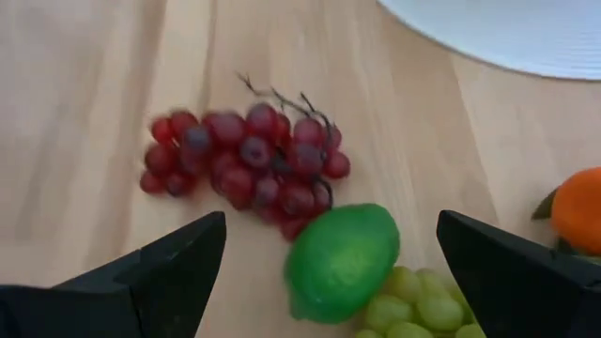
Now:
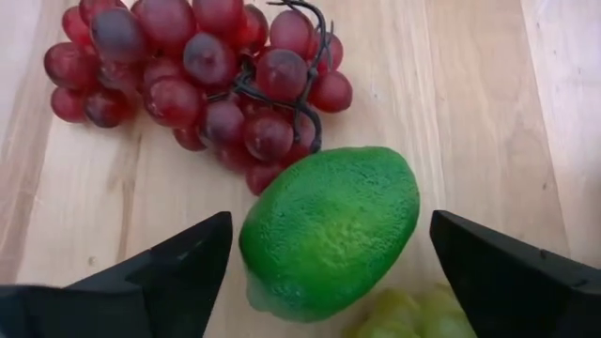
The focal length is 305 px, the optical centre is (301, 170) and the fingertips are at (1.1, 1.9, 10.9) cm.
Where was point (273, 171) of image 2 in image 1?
[300, 222]
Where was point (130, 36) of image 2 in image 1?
[206, 139]
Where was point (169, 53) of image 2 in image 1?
[228, 148]
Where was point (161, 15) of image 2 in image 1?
[227, 126]
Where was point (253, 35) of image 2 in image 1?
[282, 133]
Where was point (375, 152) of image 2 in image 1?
[368, 207]
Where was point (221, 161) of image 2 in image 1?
[261, 217]
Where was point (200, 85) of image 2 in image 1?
[251, 169]
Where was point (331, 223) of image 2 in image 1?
[346, 253]
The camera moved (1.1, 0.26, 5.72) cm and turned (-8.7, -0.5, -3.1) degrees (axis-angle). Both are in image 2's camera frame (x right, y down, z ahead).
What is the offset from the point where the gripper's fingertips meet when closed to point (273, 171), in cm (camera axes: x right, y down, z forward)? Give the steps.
Match in image 1: (300, 222)
Lens distortion: small
Without the rotation = (300, 222) rotated by (8.7, 0.5, 3.1) degrees = (301, 175)
Parallax in x = 301 - 273 = 28 px
Pixels from centre = 301 - 301 = 0 px
Depth = (focal length · move right - pixels from centre · move ahead) / parallax = (305 · 1.1 - 0 · 5.72) / 28 = (335.5 - 0) / 28 = 335.5 / 28 = 12.0 cm
Right of the camera = (x - centre x) · depth / focal length = (273 - 301) · 12.0 / 305 = -1.1 cm
Down from the camera = (y - centre y) · depth / focal length = (171 - 170) · 12.0 / 305 = 0.0 cm
Offset = (right, down, depth) - fingertips = (-1.1, 0.0, 12.0) - (1.1, 1.9, 10.9) = (-2.2, -1.9, 1.1) cm
Between the fingers? no
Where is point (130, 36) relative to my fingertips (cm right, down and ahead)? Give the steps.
Match in image 1: (206, 139)
Lens distortion: small
Without the rotation = (206, 139) rotated by (8.7, 0.5, 3.1) degrees = (209, 86)
Parallax in x = 209 - 130 = 79 px
Pixels from centre = 209 - 301 = -92 px
Depth = (focal length · move right - pixels from centre · move ahead) / parallax = (305 · 1.1 - (-92) · 5.72) / 79 = (335.5 - (-526.24)) / 79 = 861.74 / 79 = 10.9 cm
Right of the camera = (x - centre x) · depth / focal length = (130 - 301) · 10.9 / 305 = -6.1 cm
Down from the camera = (y - centre y) · depth / focal length = (36 - 170) · 10.9 / 305 = -4.8 cm
Offset = (right, down, depth) - fingertips = (-6.1, -4.8, 10.9) - (1.1, 1.9, 10.9) = (-7.2, -6.7, 0.0) cm
Between the fingers? no
